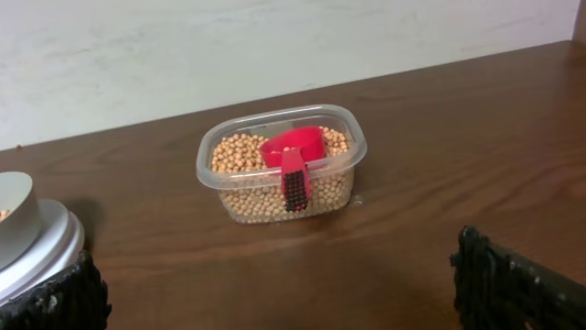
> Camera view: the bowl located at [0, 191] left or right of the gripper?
left
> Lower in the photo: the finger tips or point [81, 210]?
the finger tips
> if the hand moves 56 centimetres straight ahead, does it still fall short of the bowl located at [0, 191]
no
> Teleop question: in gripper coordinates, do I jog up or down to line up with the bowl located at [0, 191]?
down
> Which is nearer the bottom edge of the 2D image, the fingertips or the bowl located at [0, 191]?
the fingertips
